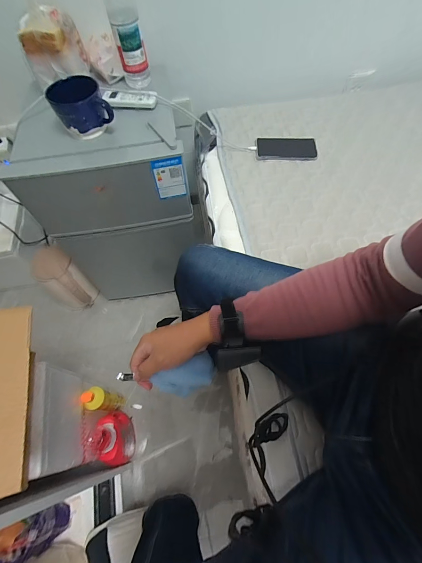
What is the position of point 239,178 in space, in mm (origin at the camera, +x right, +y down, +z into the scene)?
(75, -268, 723)

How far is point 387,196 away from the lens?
708mm

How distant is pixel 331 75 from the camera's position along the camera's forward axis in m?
0.946

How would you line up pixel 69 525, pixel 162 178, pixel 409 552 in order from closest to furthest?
pixel 409 552, pixel 162 178, pixel 69 525

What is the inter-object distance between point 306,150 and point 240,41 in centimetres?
33.3

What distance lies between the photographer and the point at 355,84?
942 millimetres

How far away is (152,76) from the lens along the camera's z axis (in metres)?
0.888

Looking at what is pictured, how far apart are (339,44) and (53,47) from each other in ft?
2.565

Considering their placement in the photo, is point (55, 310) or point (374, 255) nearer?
point (374, 255)

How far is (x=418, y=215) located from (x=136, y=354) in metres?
0.712

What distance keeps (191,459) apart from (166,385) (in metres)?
0.640

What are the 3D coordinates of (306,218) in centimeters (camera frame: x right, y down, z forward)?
(23.3, -15.4, 67.8)

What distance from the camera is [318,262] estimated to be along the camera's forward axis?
0.631 meters

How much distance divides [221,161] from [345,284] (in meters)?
0.510

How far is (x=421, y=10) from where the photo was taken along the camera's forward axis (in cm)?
79.9

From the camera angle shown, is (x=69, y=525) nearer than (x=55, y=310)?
Yes

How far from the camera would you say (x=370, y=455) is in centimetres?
34.5

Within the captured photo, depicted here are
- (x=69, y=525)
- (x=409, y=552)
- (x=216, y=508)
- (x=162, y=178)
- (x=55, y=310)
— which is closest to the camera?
(x=409, y=552)

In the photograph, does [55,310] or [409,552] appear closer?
[409,552]

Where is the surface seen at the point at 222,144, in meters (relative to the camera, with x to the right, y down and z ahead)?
(0.032, -0.372, 0.761)

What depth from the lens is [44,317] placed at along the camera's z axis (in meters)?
1.056

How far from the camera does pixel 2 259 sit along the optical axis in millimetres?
1002

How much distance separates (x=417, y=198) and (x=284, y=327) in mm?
574
